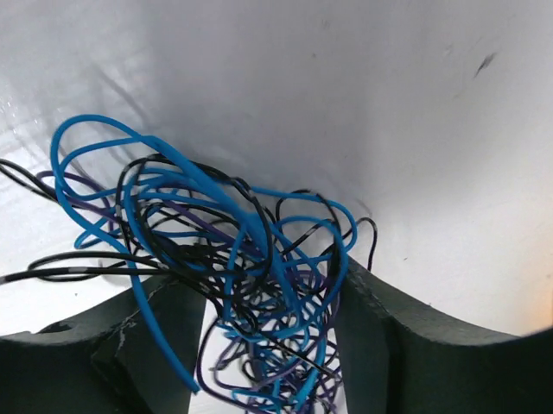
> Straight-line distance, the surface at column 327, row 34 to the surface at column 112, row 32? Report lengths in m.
0.057
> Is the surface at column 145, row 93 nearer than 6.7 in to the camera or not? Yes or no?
yes
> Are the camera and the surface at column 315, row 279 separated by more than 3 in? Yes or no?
yes
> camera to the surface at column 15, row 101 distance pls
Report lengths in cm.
10.6
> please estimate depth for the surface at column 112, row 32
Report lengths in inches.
3.8
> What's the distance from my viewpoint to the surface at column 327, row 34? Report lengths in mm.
102
